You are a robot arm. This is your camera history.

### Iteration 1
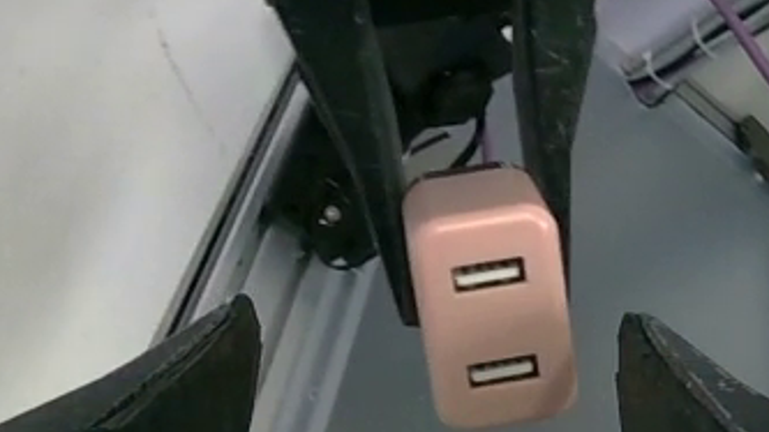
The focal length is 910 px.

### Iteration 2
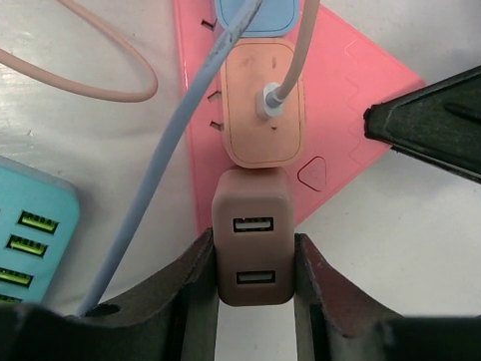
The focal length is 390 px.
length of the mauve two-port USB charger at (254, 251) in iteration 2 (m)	0.046
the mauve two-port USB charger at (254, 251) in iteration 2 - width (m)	0.025
